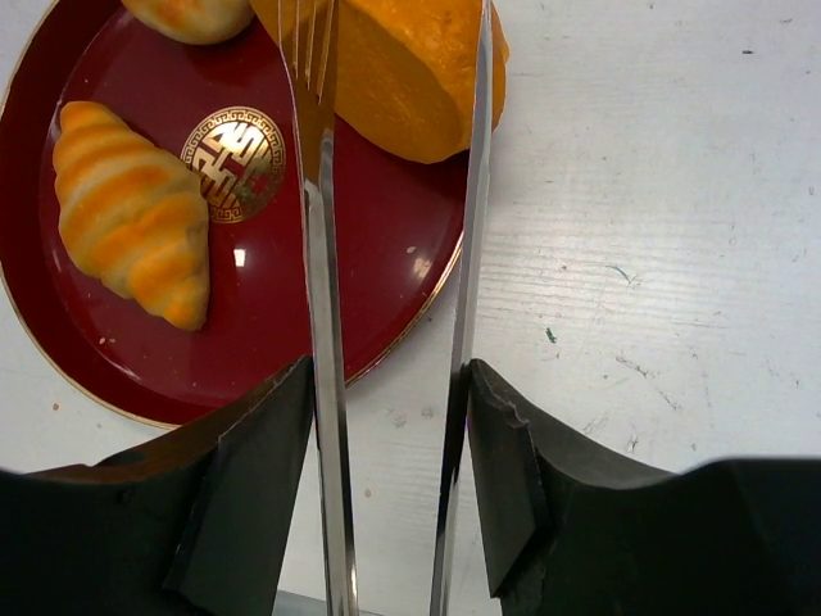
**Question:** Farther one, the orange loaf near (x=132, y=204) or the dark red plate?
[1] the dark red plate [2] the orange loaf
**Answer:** 1

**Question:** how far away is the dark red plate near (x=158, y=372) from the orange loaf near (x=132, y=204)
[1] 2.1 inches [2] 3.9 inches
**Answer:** 2

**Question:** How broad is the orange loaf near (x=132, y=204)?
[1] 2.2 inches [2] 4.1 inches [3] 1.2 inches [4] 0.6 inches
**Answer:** 2

